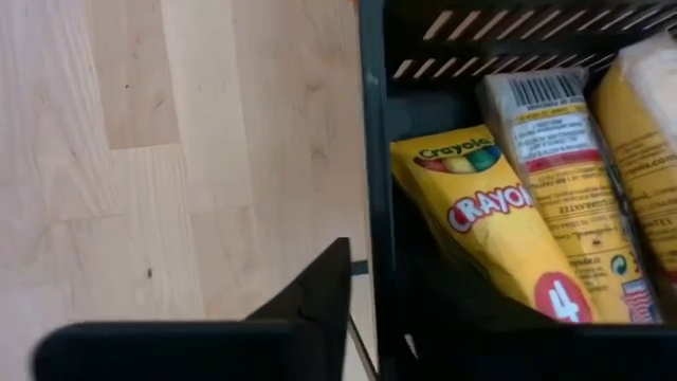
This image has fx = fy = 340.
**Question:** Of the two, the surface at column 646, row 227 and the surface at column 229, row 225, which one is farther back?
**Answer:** the surface at column 229, row 225

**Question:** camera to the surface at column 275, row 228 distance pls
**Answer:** 10.5 in

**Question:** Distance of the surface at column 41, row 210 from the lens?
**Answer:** 9.4 in

